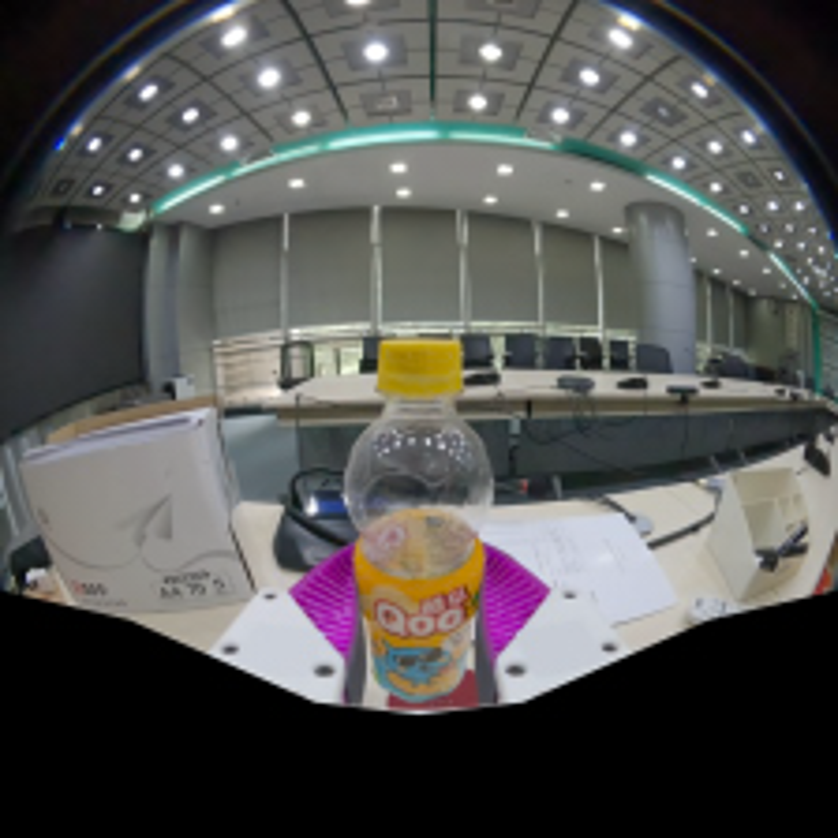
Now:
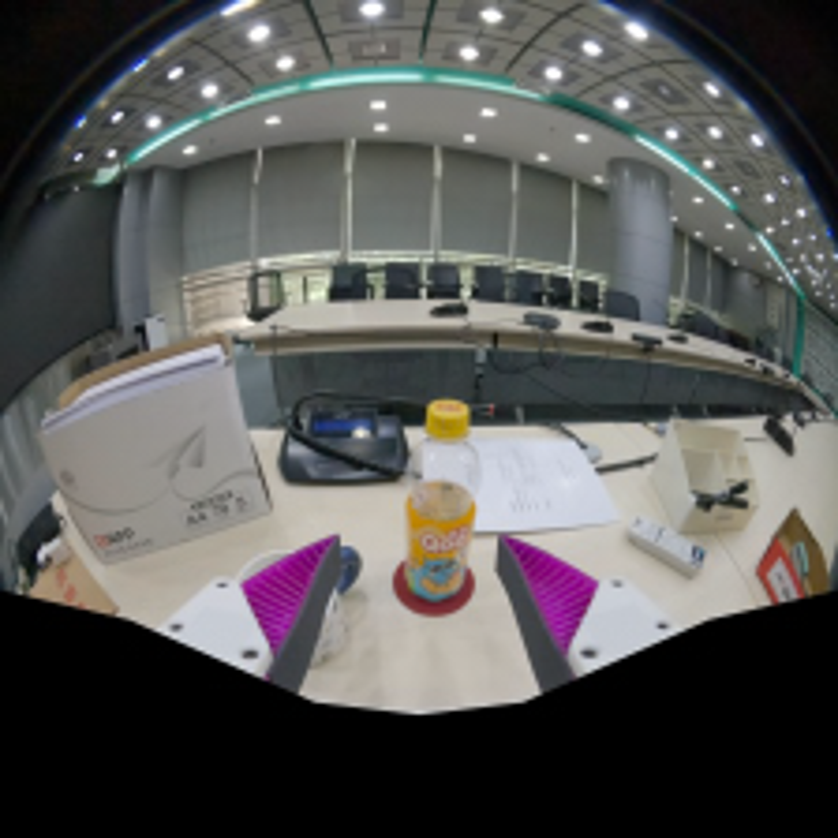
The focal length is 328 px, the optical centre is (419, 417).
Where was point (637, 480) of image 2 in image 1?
[693, 549]
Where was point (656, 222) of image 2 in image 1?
[677, 266]
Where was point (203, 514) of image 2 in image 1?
[177, 589]
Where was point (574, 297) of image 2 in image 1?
[605, 357]
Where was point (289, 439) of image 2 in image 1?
[286, 518]
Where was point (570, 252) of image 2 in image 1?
[598, 311]
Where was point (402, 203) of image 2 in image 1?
[430, 273]
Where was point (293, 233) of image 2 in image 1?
[324, 304]
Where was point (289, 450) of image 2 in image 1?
[286, 531]
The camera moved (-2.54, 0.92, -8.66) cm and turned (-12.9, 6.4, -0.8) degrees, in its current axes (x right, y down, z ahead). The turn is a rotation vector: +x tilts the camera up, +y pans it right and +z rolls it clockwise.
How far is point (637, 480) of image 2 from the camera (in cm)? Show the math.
Same point in image 1: (693, 549)
Lens distortion: too large to triangulate
Estimated depth ≈ 48.1 cm
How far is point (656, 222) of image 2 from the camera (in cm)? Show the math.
Same point in image 1: (677, 266)
Lens distortion: too large to triangulate
Estimated depth ≈ 276.0 cm
